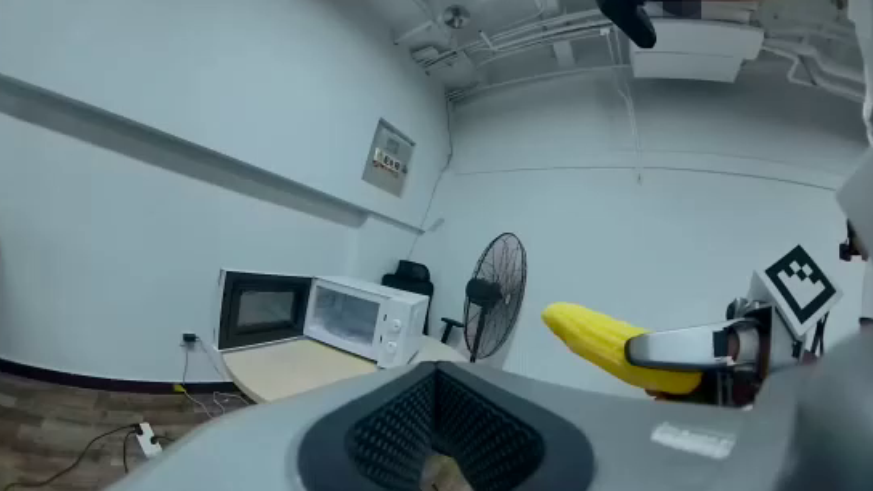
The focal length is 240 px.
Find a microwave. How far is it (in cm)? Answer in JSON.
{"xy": [366, 320], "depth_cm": 110.3}
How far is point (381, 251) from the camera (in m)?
2.069
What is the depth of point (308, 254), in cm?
165.9
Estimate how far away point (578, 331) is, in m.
0.196
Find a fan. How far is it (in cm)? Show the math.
Pixel: (495, 294)
Opposite edges: (465, 290), (520, 304)
Apparent span = √((520 - 465)² + (304 - 290)²) = 57 px
True span ≈ 35.0 cm
Depth = focal length · true span / apparent span = 240 · 35.0 / 57 = 147.4 cm
